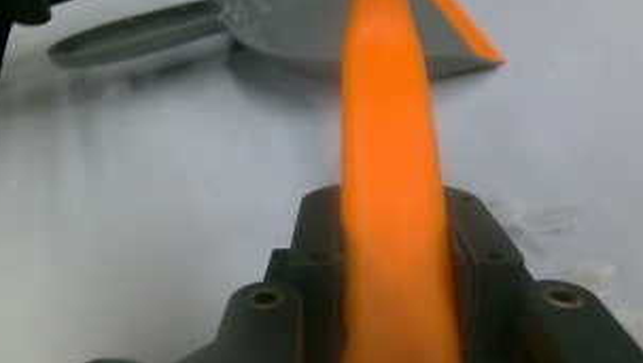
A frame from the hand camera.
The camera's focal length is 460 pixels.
How far does the camera sit from the spot at pixel (x=132, y=255)? Round it.
23 cm

How far apart, point to point, are the spot at pixel (x=132, y=255) and the spot at pixel (x=147, y=342)? Round it.
5 cm

Give me the depth of the spot at pixel (x=251, y=11). Round it.
32 cm

How far away from the viewer does the spot at pixel (x=68, y=62) sit? Round it.
29 cm

Depth to the spot at pixel (x=501, y=281), please. Round it.
7 cm

Is the spot at pixel (x=149, y=211) nearer the camera than the spot at pixel (x=489, y=306) is? (yes/no)
No

